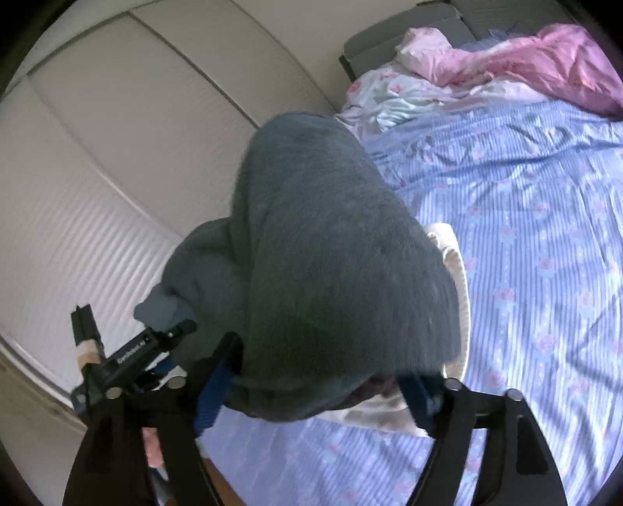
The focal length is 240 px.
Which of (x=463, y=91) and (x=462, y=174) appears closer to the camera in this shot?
(x=462, y=174)

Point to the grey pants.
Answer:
(331, 249)

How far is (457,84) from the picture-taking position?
0.413 m

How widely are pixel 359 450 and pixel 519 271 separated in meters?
0.247

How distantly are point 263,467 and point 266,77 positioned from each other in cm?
192.6

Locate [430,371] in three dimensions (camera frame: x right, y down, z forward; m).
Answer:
(0.041, 0.037, 0.074)

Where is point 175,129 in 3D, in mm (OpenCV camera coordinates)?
(-690, -689, 892)

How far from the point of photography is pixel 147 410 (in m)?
0.060

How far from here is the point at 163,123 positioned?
33.11 inches

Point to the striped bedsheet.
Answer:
(537, 217)

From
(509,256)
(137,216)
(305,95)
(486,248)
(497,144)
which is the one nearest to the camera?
(509,256)

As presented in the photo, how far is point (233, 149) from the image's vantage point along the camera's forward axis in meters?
1.144

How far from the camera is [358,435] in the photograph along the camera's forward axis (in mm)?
201

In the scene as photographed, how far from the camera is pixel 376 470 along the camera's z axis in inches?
6.51

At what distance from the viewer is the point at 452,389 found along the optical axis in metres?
0.066

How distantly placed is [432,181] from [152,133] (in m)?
1.178

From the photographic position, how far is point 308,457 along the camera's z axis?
21.7cm

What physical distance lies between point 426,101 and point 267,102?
121.0 centimetres

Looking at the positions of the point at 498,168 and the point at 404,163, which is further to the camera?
the point at 404,163
